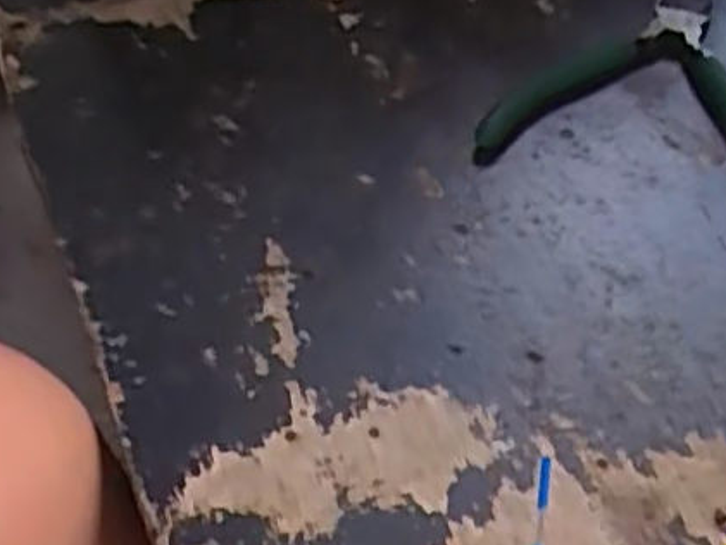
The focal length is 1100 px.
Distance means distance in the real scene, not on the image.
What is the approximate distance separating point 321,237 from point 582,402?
129 mm

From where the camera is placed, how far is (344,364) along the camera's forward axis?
39.4 cm

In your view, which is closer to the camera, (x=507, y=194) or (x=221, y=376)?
(x=221, y=376)

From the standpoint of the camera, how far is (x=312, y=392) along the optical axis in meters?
0.39

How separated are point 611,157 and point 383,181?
3.91 inches

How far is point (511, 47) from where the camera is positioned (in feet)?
1.74

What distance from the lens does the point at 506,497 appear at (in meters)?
0.36

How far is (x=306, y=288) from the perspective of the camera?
42.2 centimetres

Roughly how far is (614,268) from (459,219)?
6.5 cm

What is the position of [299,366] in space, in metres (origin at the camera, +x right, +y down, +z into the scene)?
(-0.023, 0.034, 0.396)

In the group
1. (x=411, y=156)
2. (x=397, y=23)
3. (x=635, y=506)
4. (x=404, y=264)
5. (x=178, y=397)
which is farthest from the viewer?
(x=397, y=23)

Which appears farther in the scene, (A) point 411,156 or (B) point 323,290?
(A) point 411,156

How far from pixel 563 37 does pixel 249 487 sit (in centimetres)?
28.2

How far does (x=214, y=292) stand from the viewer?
16.51 inches

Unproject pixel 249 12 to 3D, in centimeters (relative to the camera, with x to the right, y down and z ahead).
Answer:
(-5.9, -13.5, 58.1)

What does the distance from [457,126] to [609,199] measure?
77 millimetres

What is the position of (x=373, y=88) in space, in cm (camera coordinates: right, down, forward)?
(0.5, -8.5, 51.4)

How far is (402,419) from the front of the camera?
1.240 feet

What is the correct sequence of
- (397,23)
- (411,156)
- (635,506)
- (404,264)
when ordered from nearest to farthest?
(635,506), (404,264), (411,156), (397,23)

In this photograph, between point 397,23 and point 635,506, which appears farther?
point 397,23

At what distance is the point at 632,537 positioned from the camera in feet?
1.12

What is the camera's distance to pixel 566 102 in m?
0.50

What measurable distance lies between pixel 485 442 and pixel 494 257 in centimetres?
8.8
